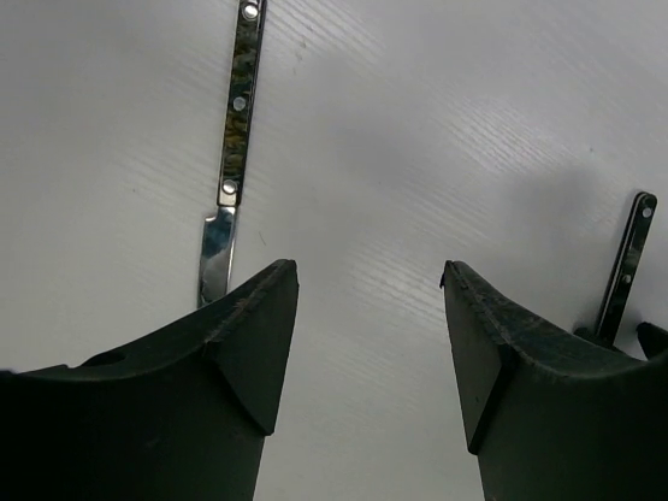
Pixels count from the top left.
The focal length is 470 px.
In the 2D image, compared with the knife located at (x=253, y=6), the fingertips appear lower.
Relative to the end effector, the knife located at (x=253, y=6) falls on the left.
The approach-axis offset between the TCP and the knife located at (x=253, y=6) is 14.9 cm.
